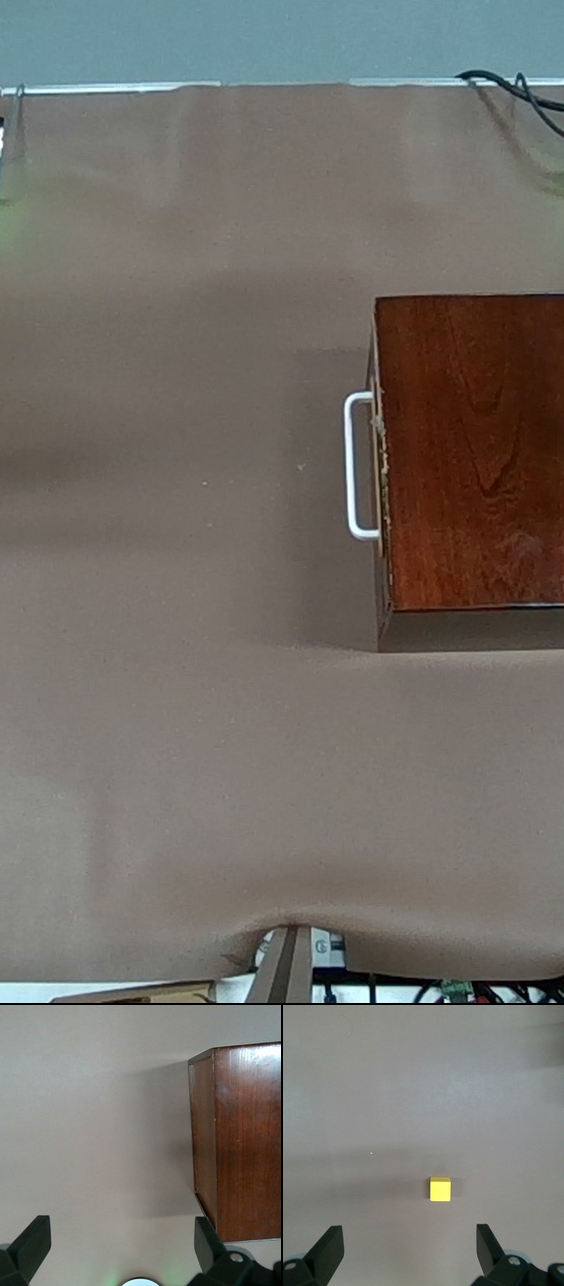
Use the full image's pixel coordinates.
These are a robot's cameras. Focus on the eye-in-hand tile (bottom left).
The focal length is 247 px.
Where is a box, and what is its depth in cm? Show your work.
Location: (275, 1140)
Edges: (263, 1043), (272, 1238)
Size in the image = sqrt((272 - 263)**2 + (1238 - 1043)**2) = 195 px
Actual size ~ 33.9 cm
Distance = focal length * actual size / size in the image = 247 * 33.9 / 195 = 42.9 cm
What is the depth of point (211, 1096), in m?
0.408
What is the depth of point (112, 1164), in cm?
64.4
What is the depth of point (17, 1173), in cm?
65.4
